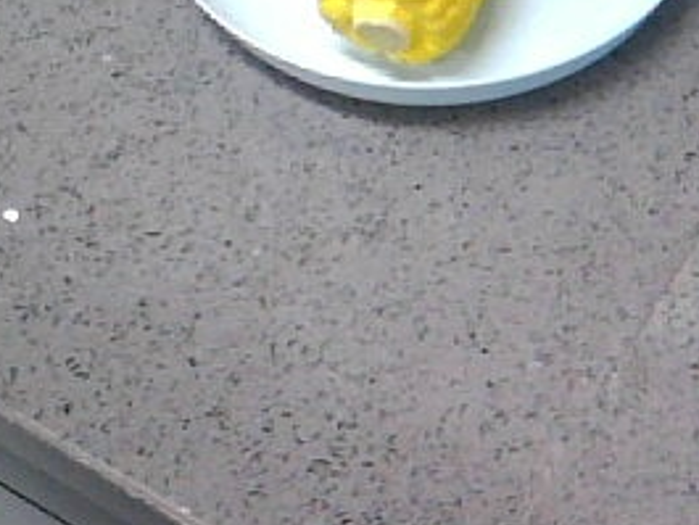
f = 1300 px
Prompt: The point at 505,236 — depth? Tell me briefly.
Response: The estimated depth of the point at 505,236 from the camera is 38.2 centimetres.

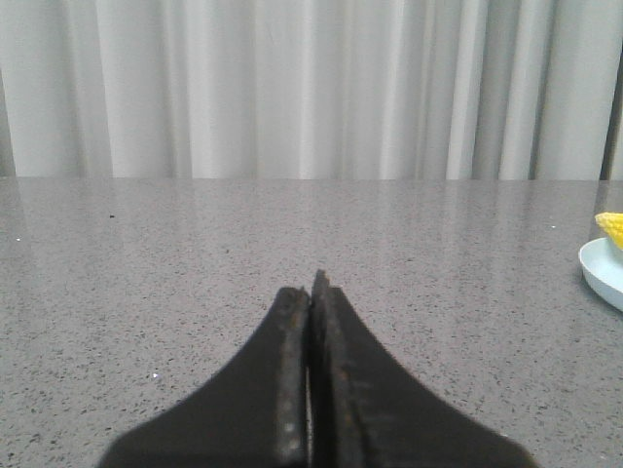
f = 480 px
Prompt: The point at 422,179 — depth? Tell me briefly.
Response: The estimated depth of the point at 422,179 from the camera is 78.1 centimetres.

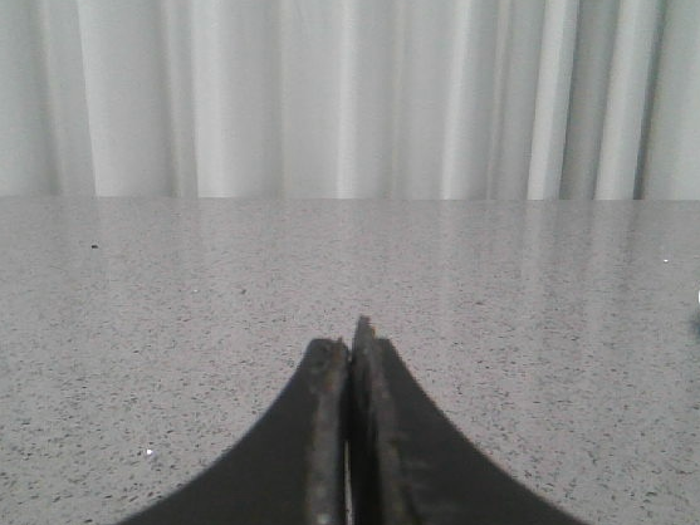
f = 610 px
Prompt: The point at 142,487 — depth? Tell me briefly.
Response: The estimated depth of the point at 142,487 from the camera is 26.1 centimetres.

